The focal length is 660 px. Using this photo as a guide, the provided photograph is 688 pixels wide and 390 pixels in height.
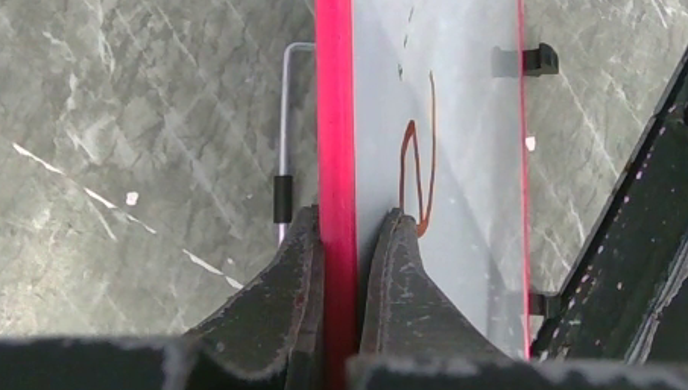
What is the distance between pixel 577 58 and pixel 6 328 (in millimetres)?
370

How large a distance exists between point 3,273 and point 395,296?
0.958ft

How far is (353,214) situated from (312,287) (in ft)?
0.075

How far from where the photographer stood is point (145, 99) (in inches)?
13.66

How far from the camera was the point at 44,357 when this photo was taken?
38 mm

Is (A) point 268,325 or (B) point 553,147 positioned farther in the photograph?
(B) point 553,147

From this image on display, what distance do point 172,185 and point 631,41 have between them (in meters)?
0.323

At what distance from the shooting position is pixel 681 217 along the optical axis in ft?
1.493

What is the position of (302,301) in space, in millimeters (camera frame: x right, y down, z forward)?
(-6, 15, 95)

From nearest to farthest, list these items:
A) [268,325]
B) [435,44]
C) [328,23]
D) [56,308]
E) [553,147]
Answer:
[268,325] < [328,23] < [435,44] < [56,308] < [553,147]

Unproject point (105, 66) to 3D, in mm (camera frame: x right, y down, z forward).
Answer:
(-122, -67, 341)

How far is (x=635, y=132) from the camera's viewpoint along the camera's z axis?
0.446 meters

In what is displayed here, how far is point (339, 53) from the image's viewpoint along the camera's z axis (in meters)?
0.119

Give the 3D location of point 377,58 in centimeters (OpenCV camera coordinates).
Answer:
(0.7, -2.9, 13.7)

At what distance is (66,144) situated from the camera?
336mm

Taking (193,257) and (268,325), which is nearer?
(268,325)

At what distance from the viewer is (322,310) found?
0.091m

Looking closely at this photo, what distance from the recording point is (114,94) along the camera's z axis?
342mm

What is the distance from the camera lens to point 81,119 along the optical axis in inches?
13.31

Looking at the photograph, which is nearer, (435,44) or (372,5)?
(372,5)

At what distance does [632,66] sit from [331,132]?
39.2 cm

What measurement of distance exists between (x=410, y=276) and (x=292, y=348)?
3.0 centimetres

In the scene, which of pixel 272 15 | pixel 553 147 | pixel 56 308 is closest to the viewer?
pixel 56 308
